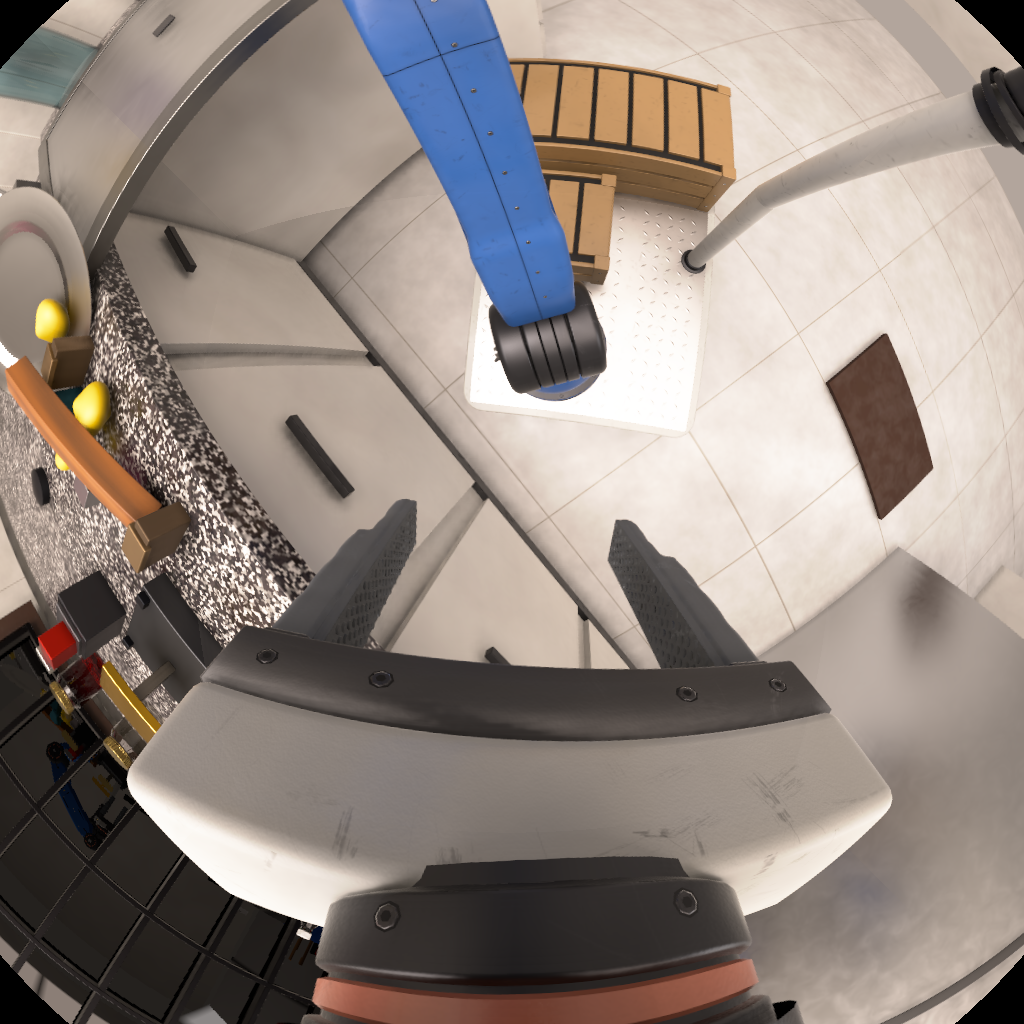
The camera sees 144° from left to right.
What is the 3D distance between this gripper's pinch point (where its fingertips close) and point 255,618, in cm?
31.0

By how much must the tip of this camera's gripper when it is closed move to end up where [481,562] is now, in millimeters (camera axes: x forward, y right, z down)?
(676, -68, 100)

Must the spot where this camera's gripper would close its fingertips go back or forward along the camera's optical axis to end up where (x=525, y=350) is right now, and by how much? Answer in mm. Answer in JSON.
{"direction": "forward", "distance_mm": 278}

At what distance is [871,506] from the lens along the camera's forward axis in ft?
3.538

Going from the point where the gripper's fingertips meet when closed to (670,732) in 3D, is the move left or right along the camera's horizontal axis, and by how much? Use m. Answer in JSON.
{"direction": "right", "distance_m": 0.026}

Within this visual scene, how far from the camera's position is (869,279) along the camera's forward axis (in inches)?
33.01

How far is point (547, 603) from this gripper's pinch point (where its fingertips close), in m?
0.881

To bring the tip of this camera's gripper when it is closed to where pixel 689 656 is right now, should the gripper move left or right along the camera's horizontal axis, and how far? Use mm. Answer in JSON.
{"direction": "right", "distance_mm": 52}

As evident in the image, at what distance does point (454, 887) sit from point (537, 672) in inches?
1.83

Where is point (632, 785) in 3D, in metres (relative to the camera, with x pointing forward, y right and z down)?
(0.049, 0.018, 0.040)

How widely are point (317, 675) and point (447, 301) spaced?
1219 mm

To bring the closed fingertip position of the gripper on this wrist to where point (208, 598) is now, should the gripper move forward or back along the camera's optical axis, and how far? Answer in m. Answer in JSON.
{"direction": "forward", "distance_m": 0.143}

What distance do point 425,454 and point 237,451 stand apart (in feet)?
1.814

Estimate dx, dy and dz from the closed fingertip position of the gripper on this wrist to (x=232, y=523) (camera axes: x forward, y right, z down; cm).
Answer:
(10.7, -25.9, 0.1)

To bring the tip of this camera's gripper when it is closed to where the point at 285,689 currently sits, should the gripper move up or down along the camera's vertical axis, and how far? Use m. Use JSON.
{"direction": "down", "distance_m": 0.021}

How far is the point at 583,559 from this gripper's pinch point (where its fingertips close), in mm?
1106

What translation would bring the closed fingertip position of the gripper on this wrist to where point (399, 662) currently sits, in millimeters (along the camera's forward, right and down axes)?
(-135, -23, 19)

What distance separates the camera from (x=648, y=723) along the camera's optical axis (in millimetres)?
62

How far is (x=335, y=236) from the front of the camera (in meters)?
1.043

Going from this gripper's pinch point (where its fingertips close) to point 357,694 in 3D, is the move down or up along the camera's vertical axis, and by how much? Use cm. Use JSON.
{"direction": "down", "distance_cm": 2.2}
